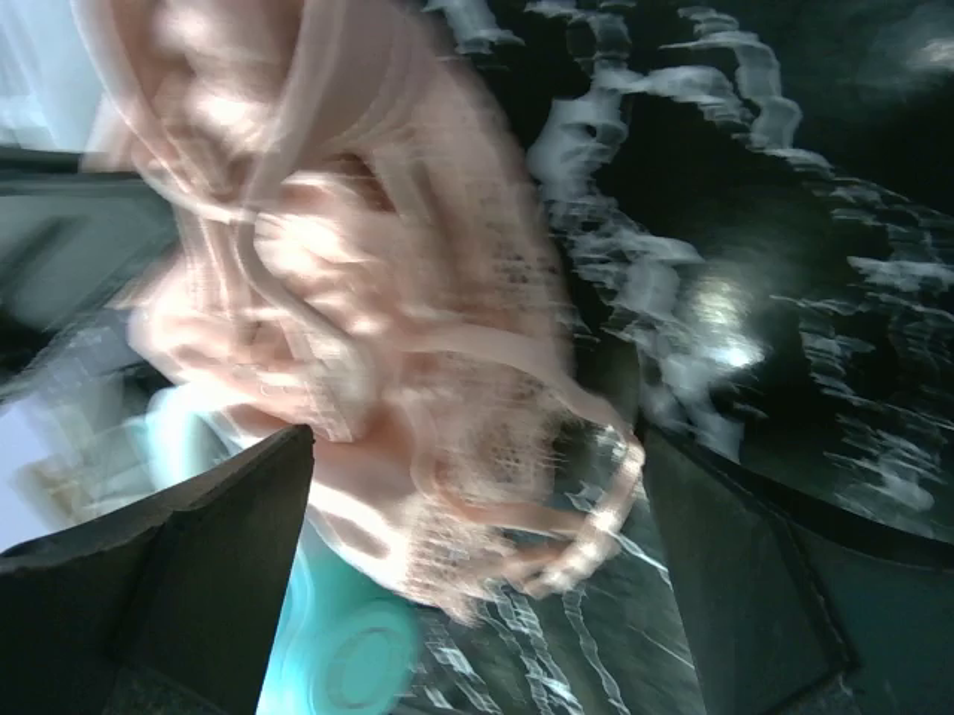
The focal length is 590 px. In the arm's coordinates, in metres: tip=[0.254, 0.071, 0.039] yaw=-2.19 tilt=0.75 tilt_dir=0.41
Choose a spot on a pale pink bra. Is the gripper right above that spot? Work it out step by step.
Pale pink bra: at (362, 291)
Spot straight below the gripper: (475, 439)
Gap right in the picture ~ -0.028 m
Gap up in the picture ~ 0.036 m
Picture right, in the arm's axes = (cos(yaw), sin(yaw)) = (cos(-2.19), sin(-2.19)) = (-0.580, -0.814)
Picture up, in the arm's axes = (-sin(yaw), cos(yaw)) = (0.814, -0.580)
Move = gap right * picture right + gap up * picture up = -0.028 * (-0.580, -0.814) + 0.036 * (0.814, -0.580) = (0.046, 0.002) m
Target = tip + move = (0.254, 0.071) + (0.046, 0.002) = (0.300, 0.073) m
Distance to move = sqrt(0.046**2 + 0.002**2) = 0.046 m
Lined up (within 0.02 m)? 0.046 >= 0.02, so no
